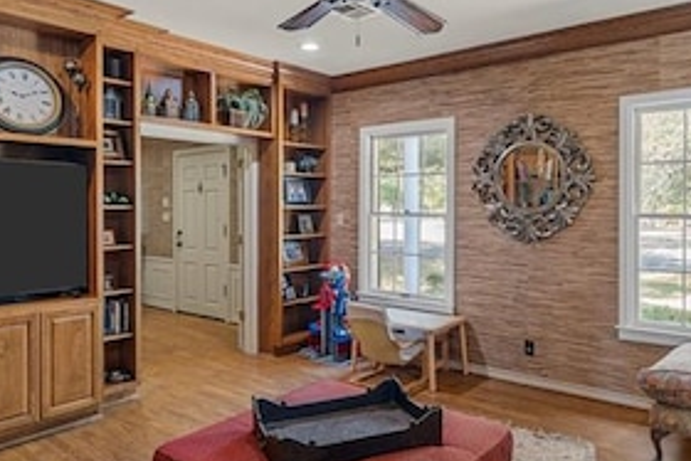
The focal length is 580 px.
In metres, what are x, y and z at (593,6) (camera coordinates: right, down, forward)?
(1.54, -1.39, 3.46)

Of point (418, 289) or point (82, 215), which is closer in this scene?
point (82, 215)

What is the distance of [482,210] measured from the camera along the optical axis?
454cm

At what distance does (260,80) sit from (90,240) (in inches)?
78.1

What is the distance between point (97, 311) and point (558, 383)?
3150mm

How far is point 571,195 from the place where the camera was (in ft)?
13.3

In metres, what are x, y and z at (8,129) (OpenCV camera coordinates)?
(-1.91, -0.59, 3.39)

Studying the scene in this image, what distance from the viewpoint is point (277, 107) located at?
16.6 feet

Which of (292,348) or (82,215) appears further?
(292,348)

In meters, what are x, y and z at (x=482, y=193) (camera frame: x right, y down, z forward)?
(1.09, -0.30, 4.51)

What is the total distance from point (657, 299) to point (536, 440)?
1317 millimetres

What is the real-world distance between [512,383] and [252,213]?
2.58 metres

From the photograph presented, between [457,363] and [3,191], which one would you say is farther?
[457,363]

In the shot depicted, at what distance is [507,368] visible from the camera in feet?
14.6

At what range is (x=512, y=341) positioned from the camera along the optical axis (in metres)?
4.41

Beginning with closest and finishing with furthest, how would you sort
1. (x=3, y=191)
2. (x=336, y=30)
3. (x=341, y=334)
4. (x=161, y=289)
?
(x=3, y=191) → (x=336, y=30) → (x=341, y=334) → (x=161, y=289)

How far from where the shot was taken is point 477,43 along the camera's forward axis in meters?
4.30

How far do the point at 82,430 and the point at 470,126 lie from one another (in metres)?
3.40

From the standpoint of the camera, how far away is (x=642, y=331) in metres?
3.77

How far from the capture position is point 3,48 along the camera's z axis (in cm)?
350

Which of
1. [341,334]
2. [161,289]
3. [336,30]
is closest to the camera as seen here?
[336,30]

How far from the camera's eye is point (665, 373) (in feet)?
9.36

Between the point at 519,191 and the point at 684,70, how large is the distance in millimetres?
1336
